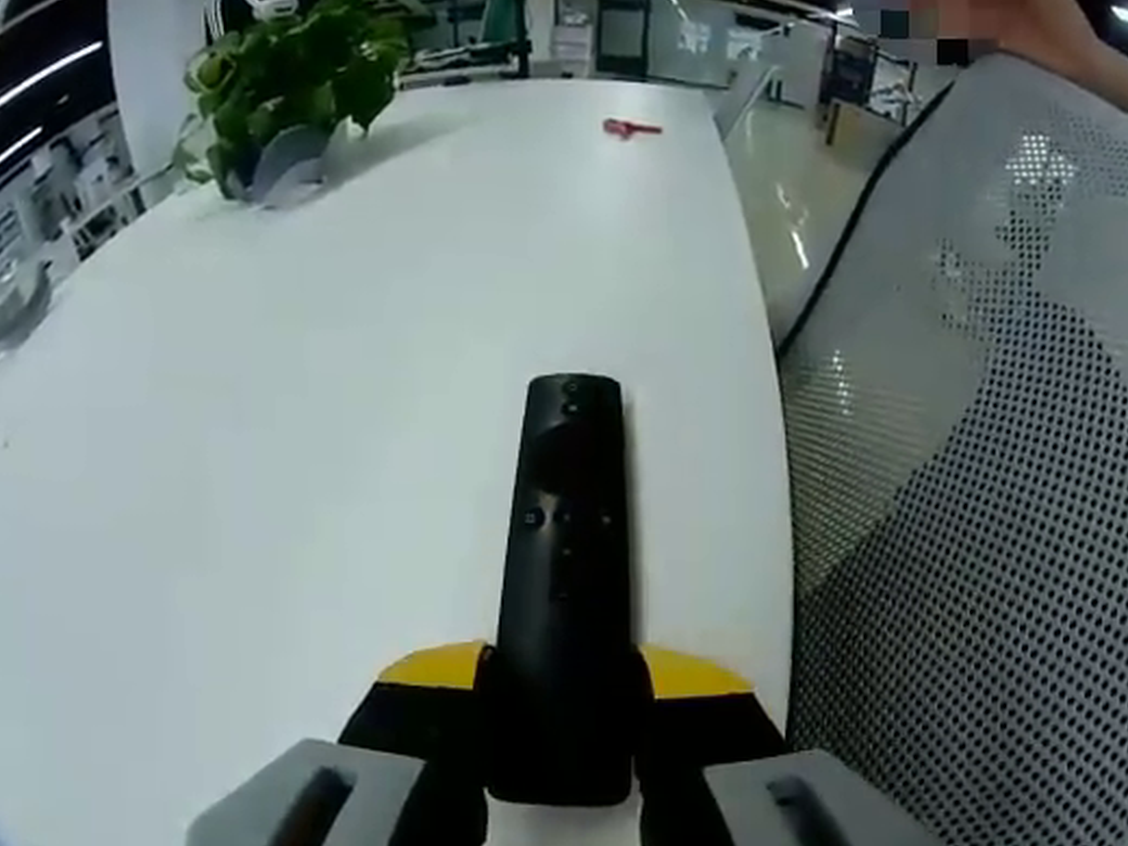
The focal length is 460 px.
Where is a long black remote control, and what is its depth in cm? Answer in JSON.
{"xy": [558, 669], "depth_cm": 10.0}
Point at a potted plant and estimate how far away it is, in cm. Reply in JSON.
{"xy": [274, 87], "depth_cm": 36.4}
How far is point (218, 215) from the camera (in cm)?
43.0
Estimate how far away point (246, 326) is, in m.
0.244
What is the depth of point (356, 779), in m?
0.048
